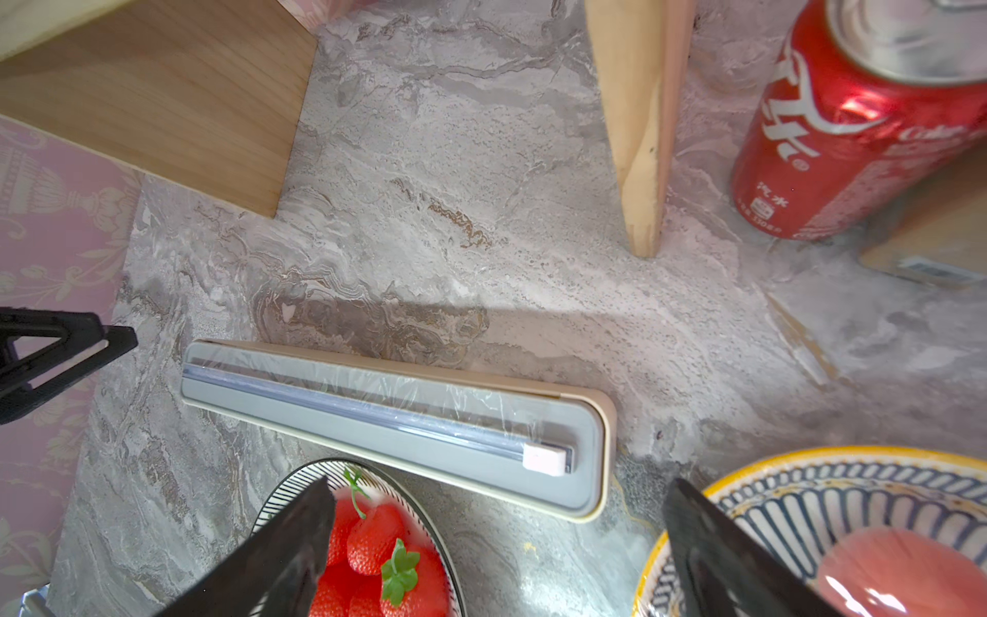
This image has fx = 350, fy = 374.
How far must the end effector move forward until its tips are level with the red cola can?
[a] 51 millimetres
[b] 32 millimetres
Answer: a
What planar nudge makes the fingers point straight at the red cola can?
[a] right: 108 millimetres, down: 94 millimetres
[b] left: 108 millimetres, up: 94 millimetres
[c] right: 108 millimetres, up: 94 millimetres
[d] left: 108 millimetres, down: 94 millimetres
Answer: c
